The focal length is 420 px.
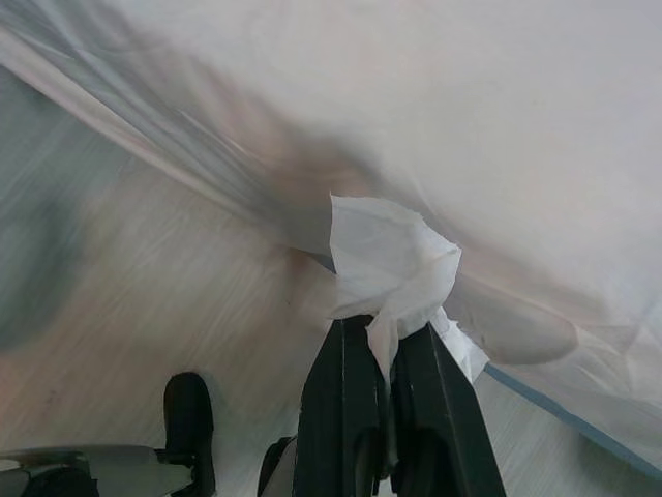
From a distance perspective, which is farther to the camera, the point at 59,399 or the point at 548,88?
the point at 59,399

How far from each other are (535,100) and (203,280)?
0.58 meters

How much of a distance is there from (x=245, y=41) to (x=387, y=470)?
207 millimetres

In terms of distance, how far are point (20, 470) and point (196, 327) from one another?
1.094 feet

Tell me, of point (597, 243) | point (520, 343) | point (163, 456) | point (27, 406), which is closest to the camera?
point (597, 243)

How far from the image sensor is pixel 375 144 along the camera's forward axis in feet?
0.68

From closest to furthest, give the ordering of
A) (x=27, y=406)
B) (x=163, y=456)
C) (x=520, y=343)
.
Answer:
(x=520, y=343)
(x=163, y=456)
(x=27, y=406)

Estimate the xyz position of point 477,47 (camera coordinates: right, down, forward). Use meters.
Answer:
(0.074, -0.101, 0.213)

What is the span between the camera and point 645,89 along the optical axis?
21.0 cm

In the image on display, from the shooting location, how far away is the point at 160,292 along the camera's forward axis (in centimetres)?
67.3

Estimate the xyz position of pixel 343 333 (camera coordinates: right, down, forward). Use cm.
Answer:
(0.2, 1.8, 8.2)

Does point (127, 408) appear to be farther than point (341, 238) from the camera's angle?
Yes

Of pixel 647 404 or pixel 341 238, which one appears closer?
pixel 341 238

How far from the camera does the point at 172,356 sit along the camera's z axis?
659mm

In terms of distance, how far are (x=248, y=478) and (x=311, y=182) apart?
57.4 centimetres

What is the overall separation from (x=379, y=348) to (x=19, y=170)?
0.85 m

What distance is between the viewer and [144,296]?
67.2cm

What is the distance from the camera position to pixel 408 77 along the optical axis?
8.23 inches

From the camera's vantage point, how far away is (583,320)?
0.20 m

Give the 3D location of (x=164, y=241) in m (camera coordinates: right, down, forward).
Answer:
(-0.280, -0.004, 0.684)

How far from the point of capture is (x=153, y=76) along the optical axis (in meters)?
0.23

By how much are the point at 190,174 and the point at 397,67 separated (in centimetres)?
19.3

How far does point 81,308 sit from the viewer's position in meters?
0.67
